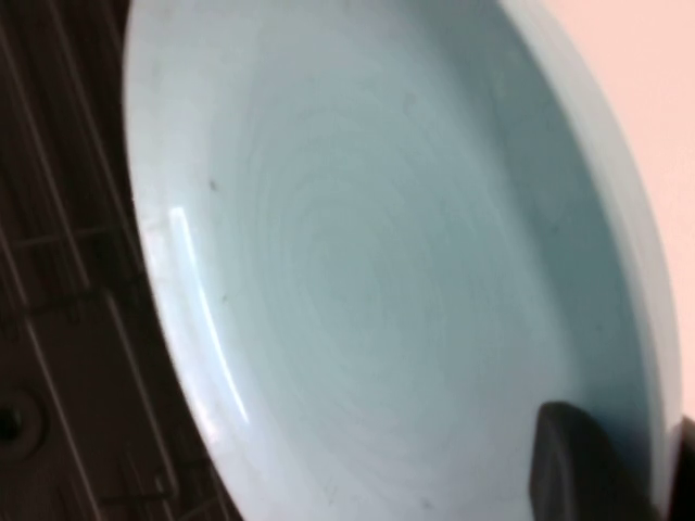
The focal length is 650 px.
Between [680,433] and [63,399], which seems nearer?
[680,433]

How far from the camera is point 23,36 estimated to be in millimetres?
362

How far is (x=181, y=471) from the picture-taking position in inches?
14.73

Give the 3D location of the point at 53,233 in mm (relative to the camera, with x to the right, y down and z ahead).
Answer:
(-152, -18, 352)

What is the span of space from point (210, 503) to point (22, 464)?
10.8 centimetres

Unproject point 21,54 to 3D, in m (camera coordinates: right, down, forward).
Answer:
(-0.172, -0.116, 0.359)

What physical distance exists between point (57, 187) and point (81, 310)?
69 millimetres

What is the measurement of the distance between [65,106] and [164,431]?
19.1 centimetres

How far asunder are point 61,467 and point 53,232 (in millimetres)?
121

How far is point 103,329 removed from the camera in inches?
14.18

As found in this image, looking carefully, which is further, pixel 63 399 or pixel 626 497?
pixel 63 399

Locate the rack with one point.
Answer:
(54,359)

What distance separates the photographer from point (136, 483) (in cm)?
35.7

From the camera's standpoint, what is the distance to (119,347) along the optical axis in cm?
36.4

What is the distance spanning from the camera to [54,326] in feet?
1.125

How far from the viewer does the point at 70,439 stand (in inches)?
13.28

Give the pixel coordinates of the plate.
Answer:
(369,262)

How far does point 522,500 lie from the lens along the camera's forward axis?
0.149 metres
